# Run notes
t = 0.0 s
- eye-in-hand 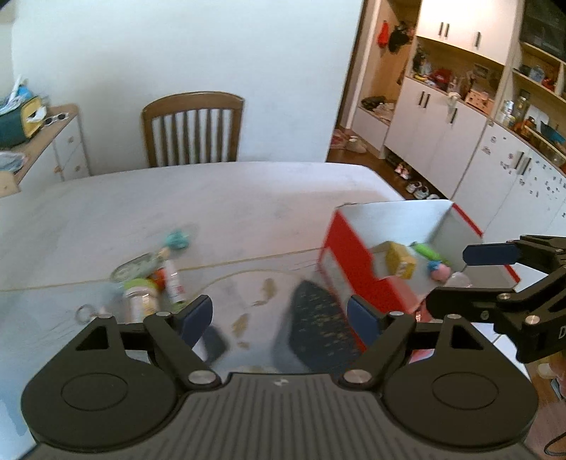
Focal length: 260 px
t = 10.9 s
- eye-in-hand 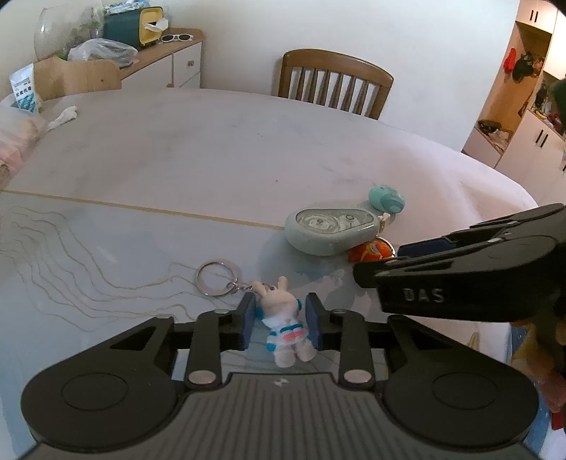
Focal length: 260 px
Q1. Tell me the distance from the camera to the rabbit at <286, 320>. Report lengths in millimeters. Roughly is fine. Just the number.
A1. 151

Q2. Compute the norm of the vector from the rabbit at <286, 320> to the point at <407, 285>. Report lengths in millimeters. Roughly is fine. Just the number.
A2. 76

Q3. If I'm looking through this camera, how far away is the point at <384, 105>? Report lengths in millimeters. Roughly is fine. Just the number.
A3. 953

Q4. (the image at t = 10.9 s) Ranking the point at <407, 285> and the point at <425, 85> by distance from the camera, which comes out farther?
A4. point at <425, 85>

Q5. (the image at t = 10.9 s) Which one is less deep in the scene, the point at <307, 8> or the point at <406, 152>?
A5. point at <406, 152>

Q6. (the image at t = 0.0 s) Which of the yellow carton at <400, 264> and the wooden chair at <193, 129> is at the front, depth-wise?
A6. yellow carton

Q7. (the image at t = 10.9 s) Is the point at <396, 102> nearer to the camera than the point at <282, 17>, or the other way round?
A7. point at <282, 17>

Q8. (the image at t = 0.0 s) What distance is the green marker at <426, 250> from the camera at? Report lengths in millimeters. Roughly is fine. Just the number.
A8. 457

